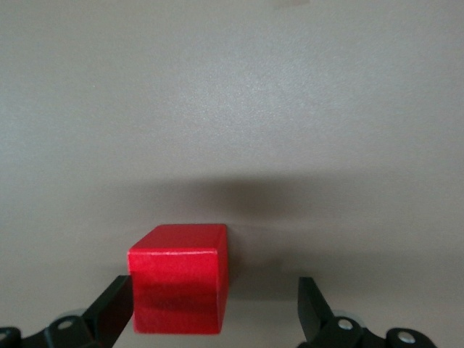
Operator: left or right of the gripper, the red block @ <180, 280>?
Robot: Left
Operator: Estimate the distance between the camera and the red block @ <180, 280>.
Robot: 14.5cm
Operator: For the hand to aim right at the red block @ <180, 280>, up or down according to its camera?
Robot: Up
